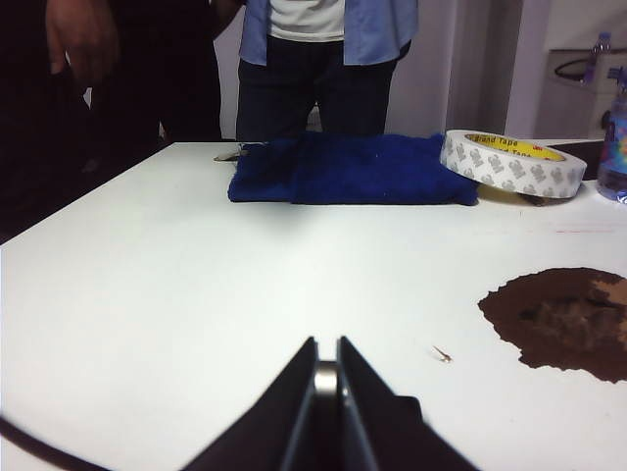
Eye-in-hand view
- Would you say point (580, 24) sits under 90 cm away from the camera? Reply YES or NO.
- NO
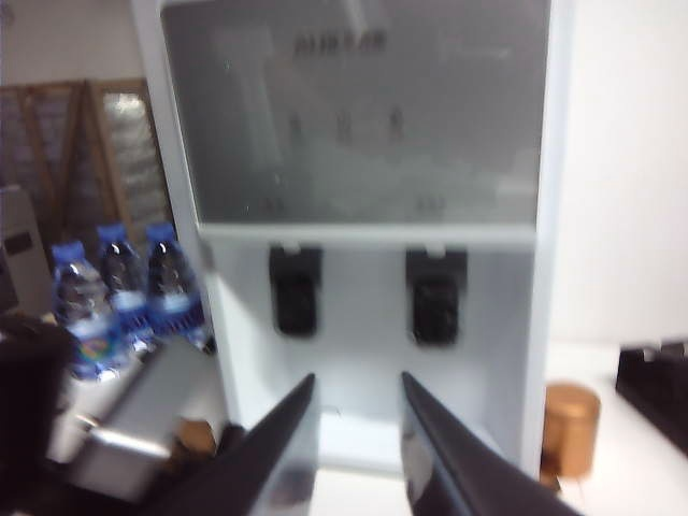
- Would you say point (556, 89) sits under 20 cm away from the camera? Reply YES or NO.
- NO
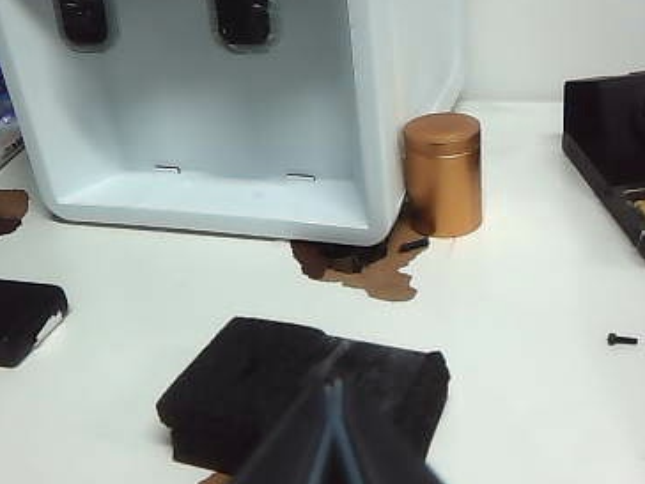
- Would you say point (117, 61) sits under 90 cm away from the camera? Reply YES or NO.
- YES
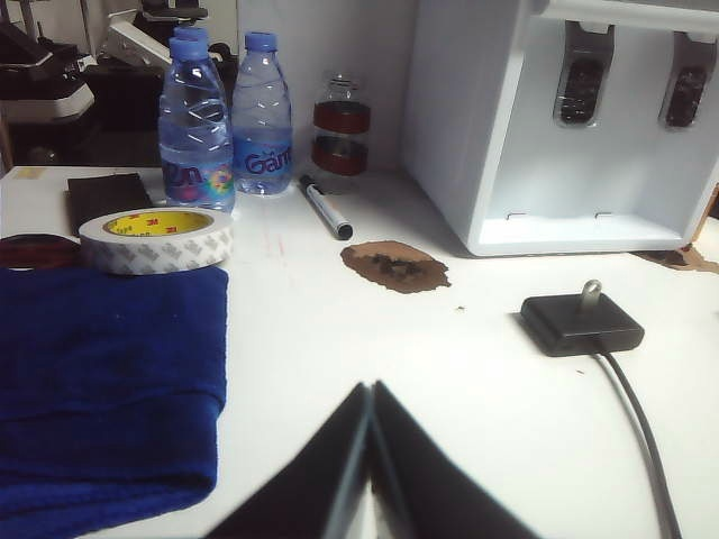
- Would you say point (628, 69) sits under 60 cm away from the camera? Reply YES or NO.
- YES
